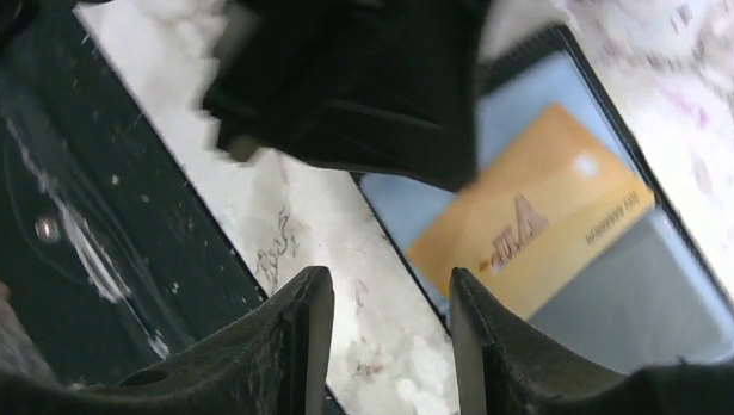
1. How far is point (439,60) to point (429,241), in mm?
90 millimetres
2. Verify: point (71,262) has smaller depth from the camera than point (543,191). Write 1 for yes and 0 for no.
0
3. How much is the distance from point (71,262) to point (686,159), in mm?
285 millimetres
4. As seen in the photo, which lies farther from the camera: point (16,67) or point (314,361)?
point (16,67)
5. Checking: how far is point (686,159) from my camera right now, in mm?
189 millimetres
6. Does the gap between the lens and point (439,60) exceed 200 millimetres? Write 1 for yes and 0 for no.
0
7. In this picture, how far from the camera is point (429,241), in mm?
210 millimetres
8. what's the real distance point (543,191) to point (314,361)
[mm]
117 millimetres
